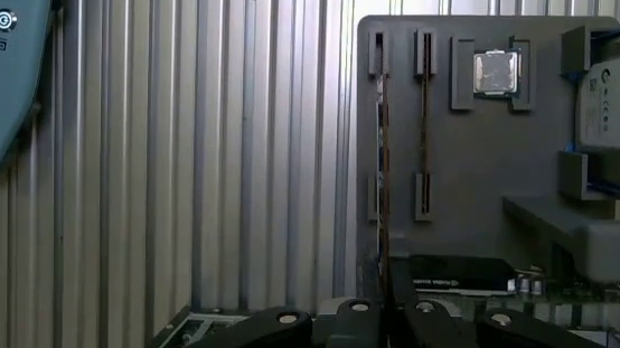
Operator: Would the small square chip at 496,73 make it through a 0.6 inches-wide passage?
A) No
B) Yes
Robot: A)
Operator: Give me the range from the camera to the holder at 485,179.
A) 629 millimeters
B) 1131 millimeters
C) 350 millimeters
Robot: C)
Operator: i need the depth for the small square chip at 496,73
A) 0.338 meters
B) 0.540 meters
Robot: A)
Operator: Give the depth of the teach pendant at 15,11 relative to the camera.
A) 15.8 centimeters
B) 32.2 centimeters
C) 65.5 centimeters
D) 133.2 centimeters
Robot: B)
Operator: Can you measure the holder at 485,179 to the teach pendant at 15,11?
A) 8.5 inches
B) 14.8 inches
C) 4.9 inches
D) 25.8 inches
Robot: B)
